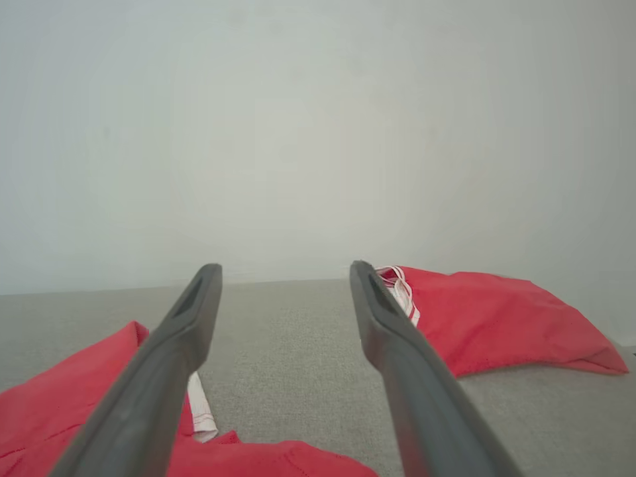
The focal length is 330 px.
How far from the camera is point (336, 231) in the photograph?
2.094ft

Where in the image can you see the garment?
(26, 424)

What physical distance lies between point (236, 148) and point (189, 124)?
9.0 centimetres

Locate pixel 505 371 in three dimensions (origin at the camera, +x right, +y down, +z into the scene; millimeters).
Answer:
(171, 122, 295)

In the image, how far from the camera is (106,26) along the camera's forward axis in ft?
1.727

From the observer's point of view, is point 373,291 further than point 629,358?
No

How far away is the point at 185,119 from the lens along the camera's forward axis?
1.875ft

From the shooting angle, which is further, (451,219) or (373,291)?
(451,219)

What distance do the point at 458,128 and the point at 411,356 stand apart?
0.610 m

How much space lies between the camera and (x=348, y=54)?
1.833ft

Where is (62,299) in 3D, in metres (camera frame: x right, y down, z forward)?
(-0.363, 0.085, 0.430)

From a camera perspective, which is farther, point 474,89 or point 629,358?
point 474,89

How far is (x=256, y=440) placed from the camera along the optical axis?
230mm

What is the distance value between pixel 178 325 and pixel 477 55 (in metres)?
0.658

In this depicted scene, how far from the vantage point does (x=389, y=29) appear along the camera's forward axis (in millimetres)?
552

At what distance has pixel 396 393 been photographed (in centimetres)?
7.1

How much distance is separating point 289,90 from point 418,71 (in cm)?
21.8

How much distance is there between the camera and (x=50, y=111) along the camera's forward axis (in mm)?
554
